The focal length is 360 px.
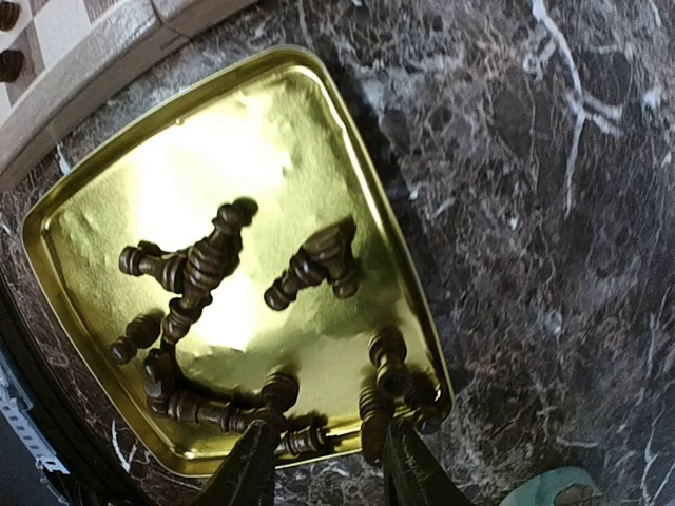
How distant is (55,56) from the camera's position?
0.344ft

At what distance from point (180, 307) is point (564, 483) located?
9.56 inches

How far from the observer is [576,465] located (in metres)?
0.173

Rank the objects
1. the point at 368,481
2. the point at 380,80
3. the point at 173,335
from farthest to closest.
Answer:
the point at 368,481
the point at 173,335
the point at 380,80

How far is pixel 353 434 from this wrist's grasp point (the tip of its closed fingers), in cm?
8.5

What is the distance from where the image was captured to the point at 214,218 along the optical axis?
0.135m

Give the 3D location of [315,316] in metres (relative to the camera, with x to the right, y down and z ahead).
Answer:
(-0.005, 0.027, 0.153)

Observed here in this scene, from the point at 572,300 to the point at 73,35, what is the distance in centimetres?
24.7

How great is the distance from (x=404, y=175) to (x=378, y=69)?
0.140 feet

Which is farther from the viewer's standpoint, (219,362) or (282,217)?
(219,362)

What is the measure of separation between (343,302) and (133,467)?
0.683ft

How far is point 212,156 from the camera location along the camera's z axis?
0.137 metres

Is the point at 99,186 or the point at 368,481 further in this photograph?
the point at 368,481

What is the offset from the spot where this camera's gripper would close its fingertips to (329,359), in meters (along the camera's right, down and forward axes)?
(0.000, -0.004, 0.065)

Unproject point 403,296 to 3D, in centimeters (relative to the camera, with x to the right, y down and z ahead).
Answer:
(3.1, 1.8, 14.7)

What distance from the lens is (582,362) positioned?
0.151 meters

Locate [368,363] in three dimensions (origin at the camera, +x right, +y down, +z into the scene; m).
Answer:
(0.018, 0.049, 0.158)

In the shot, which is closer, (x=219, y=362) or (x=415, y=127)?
(x=415, y=127)

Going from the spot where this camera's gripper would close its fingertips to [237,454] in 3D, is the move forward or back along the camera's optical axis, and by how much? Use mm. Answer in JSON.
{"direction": "back", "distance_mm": 20}

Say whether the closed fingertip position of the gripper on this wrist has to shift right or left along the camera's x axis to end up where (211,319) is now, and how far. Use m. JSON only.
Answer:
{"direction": "left", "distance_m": 0.054}

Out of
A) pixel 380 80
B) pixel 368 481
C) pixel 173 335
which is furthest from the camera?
pixel 368 481

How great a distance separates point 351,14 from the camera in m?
0.118

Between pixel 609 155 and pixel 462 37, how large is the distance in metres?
0.083

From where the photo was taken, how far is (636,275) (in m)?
0.136

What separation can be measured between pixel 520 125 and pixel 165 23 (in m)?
0.140

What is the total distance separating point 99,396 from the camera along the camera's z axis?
0.187 meters

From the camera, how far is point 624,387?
0.154m
